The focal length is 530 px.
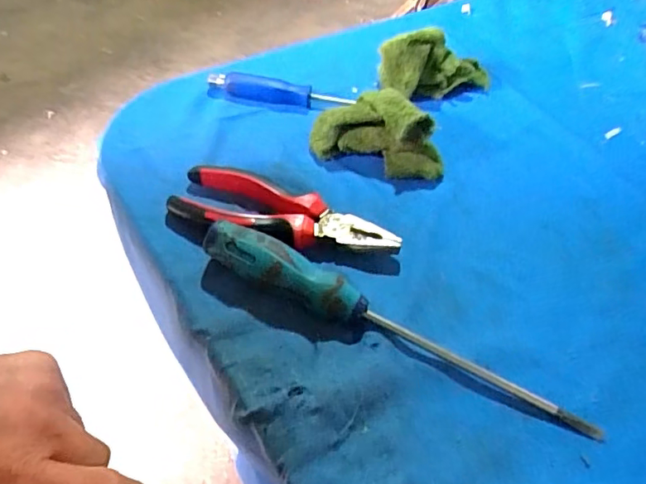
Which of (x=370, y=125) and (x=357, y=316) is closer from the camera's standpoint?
(x=357, y=316)

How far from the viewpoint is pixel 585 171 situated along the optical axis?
45.0 cm

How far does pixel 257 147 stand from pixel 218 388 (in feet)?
0.66

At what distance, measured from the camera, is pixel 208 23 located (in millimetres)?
1870

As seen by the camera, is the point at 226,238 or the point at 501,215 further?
the point at 501,215

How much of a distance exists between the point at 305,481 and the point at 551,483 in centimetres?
12.7

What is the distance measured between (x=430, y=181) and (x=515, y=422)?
19.2 cm

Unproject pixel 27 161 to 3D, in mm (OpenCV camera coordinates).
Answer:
(-739, -202, 1334)

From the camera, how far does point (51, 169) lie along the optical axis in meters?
1.32

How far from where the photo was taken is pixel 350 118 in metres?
0.41

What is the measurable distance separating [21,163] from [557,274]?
1337mm

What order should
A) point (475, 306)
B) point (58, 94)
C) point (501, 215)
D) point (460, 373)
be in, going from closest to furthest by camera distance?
point (460, 373)
point (475, 306)
point (501, 215)
point (58, 94)

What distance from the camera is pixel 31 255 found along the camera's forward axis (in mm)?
1317

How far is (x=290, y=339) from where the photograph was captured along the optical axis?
32.0 cm

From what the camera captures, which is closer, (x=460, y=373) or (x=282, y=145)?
(x=460, y=373)

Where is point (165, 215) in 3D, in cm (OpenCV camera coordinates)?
(-11.1, -1.9, 37.6)

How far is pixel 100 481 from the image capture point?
0.25 meters

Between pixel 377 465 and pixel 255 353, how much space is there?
0.300 ft

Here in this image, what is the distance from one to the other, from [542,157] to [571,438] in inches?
9.86

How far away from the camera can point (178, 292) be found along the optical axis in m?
0.34

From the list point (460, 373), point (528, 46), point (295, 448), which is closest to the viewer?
point (295, 448)

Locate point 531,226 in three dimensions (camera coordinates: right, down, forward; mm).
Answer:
(156, -11, 399)

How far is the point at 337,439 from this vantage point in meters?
0.28
